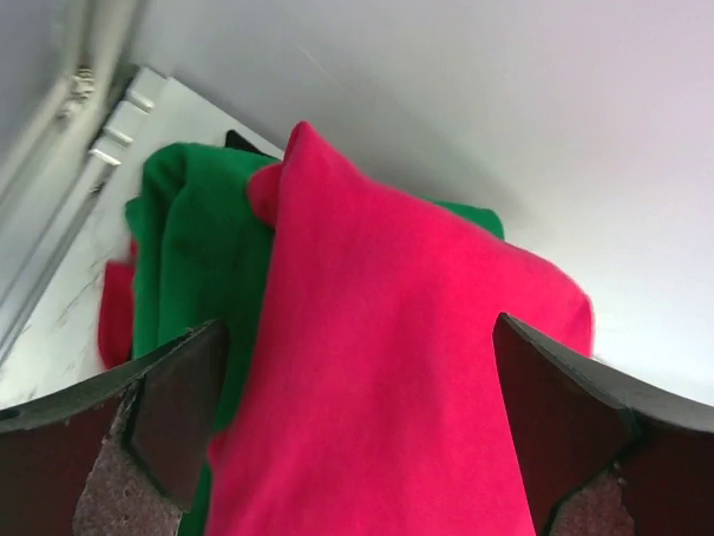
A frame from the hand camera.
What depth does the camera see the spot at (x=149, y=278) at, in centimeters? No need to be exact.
around 17 cm
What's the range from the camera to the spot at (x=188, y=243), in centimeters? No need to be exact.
around 16 cm
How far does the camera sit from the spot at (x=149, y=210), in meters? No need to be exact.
around 0.17 m
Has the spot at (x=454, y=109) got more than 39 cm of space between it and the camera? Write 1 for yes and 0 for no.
0
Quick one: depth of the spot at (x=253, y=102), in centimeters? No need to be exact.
around 28 cm
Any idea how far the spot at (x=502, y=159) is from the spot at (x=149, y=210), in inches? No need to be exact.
around 7 in
